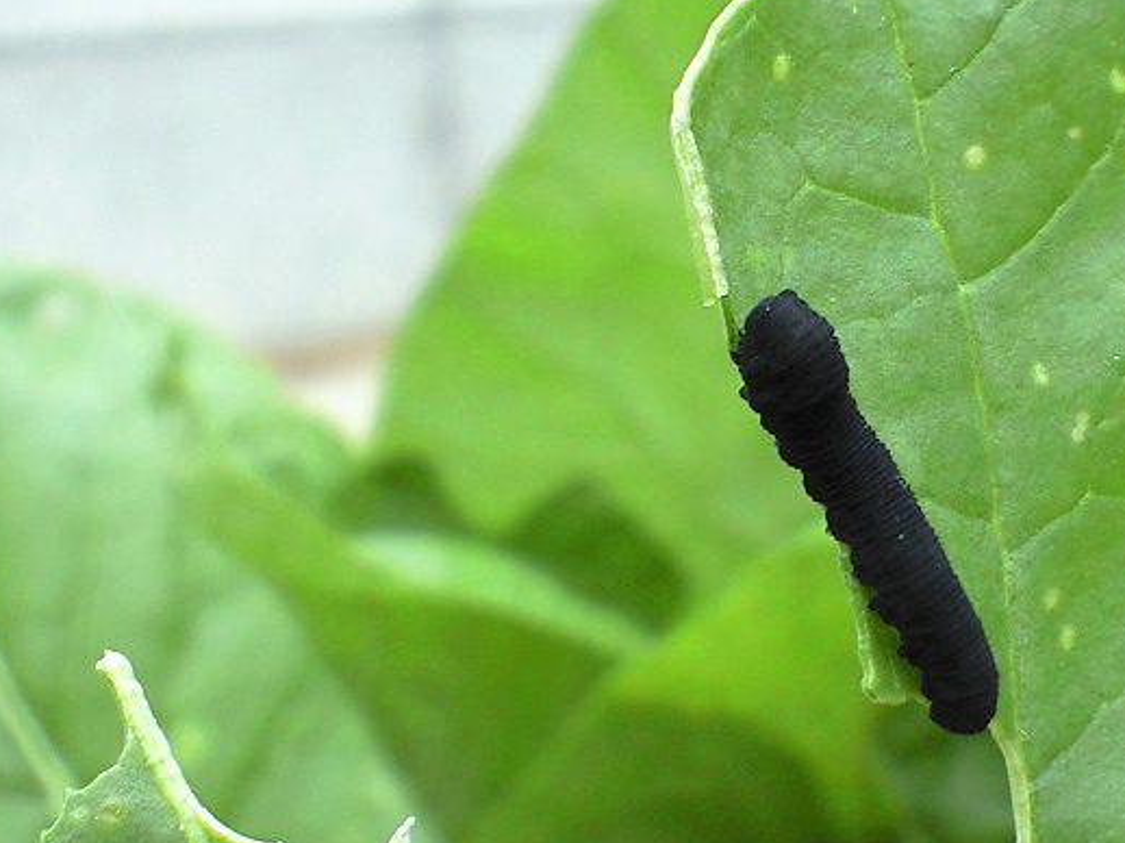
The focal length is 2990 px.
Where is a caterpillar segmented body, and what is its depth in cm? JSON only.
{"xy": [867, 507], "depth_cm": 10.1}
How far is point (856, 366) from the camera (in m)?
0.101
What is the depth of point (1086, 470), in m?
0.102
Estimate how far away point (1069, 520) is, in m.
0.102
